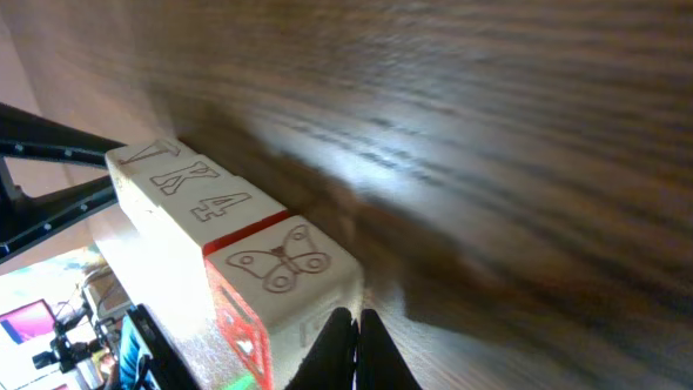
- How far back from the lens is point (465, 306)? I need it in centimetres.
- Roughly 7.9 centimetres
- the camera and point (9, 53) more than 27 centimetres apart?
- Yes
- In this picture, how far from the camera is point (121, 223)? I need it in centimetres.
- Roughly 39.8 centimetres
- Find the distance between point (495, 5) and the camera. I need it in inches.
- Roughly 2.1 inches
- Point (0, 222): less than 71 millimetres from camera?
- No
